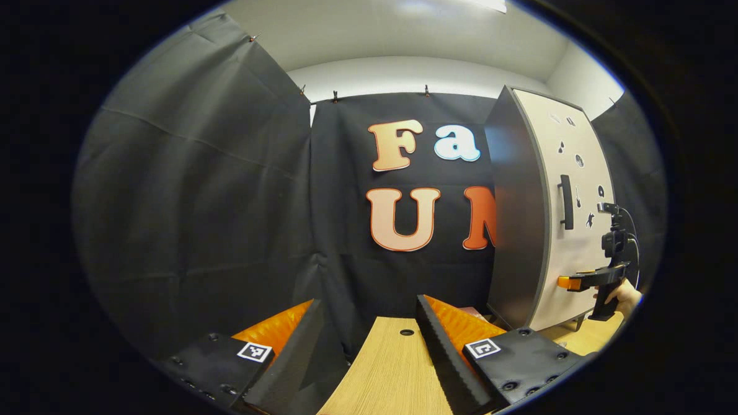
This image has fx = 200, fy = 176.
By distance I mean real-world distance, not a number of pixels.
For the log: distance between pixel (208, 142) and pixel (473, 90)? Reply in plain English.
The Euclidean distance from pixel (208, 142) to pixel (473, 90) measures 2057 millimeters.
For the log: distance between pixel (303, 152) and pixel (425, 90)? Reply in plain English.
The Euclidean distance from pixel (303, 152) to pixel (425, 90) measures 920 millimeters.
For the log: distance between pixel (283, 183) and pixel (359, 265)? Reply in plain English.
The Euclidean distance from pixel (283, 183) to pixel (359, 265) measures 564 millimeters.
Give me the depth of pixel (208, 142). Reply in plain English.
The z-distance from the camera to pixel (208, 142) is 390 millimeters.
